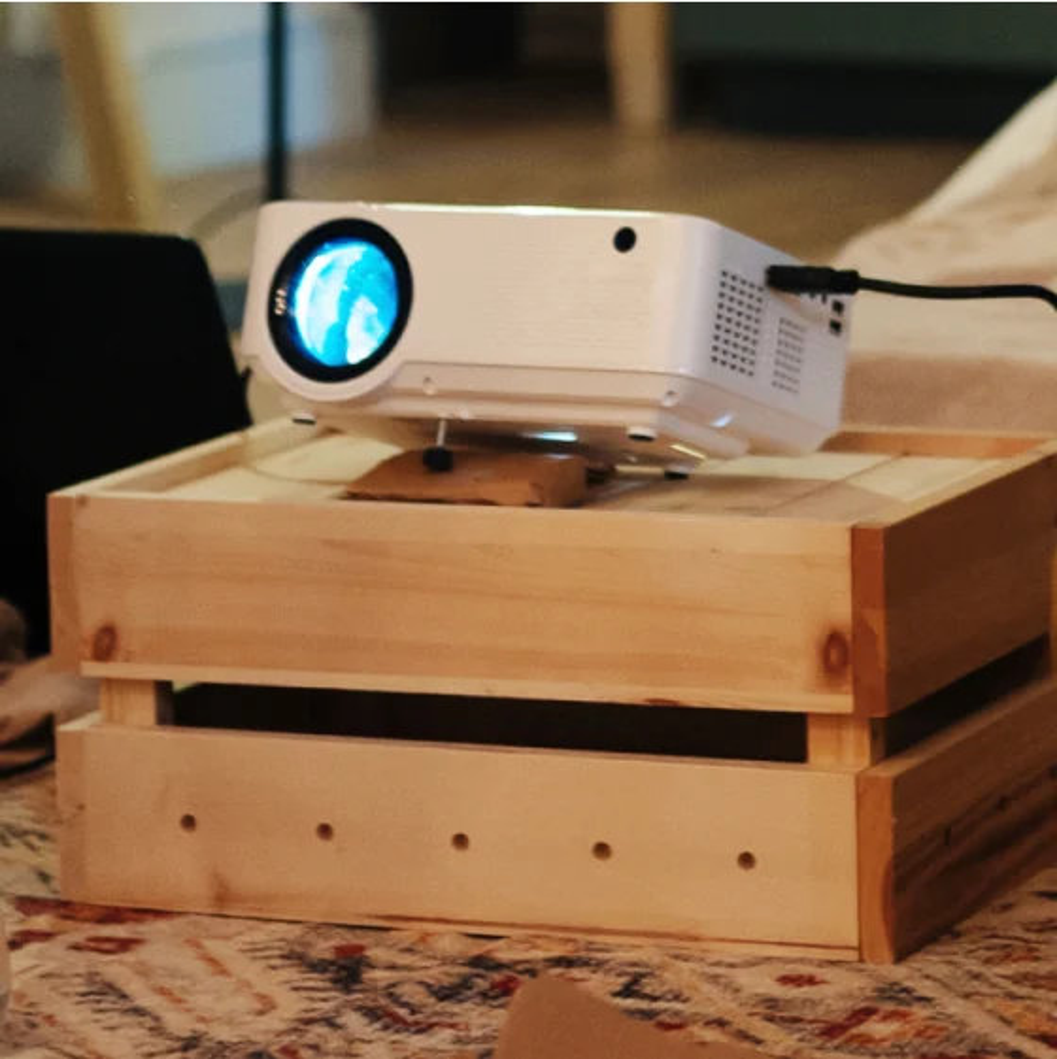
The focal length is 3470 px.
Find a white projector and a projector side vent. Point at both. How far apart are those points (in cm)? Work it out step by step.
White projector: at (544, 333), depth ~ 144.6 cm
Projector side vent: at (737, 325), depth ~ 145.9 cm
Difference across the image ~ 8.1 cm
Depth difference = 145.9 - 144.6 = 1.3 cm
Total distance = sqrt(difference across the image**2 + depth difference**2) = sqrt(8.1**2 + 1.3**2) = 8.2 cm
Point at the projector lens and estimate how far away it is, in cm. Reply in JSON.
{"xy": [340, 301], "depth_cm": 148.9}
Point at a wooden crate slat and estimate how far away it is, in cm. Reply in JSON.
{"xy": [465, 603], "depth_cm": 145.7}
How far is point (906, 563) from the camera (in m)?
1.424
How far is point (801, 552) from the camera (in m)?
1.415
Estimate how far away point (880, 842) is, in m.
1.425
